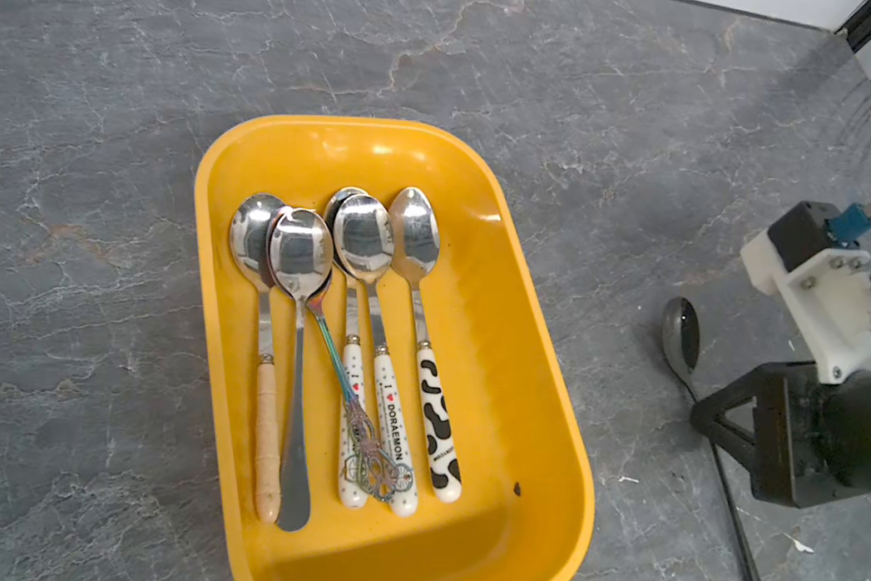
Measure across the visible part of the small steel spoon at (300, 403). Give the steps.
Physical size ≈ 16.2 cm
Edges: (300, 208), (300, 528)
Size in pixels = 528 - 208 = 320 px
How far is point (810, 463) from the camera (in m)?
0.282
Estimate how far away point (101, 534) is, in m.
0.253
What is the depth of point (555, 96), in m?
0.485
